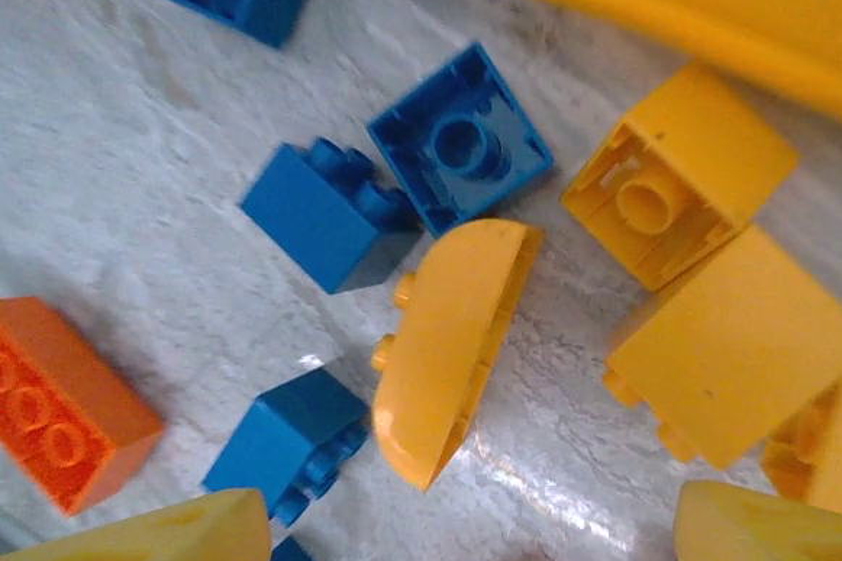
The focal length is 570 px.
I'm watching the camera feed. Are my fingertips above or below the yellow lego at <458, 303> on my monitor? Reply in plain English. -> The fingertips appear below the yellow lego at <458, 303> in the photo.
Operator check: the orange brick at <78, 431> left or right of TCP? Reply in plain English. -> Easy: left.
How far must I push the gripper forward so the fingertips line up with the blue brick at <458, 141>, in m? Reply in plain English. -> About 0.064 metres.
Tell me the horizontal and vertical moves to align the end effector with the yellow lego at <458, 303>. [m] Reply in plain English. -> About 0.002 metres left and 0.019 metres up.
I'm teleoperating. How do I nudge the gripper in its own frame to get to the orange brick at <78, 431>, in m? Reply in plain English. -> Shift 0.116 metres left, 0.035 metres down and 0.065 metres forward.
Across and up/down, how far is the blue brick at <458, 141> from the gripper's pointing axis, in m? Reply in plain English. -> The alignment correction needed for the blue brick at <458, 141> in the tool frame is 0.002 metres left and 0.049 metres up.
